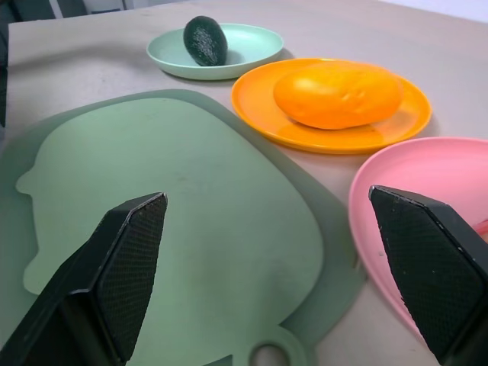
Can the hand, opened 10 cm, get around the mango? True or false? -> true
real length of the mango? In cm, please. -> The true length of the mango, not its pixel size, is 11 cm.
Work out whether the mango or the avocado is the more distant one. -> For the mango versus the avocado, the deeper object is the avocado.
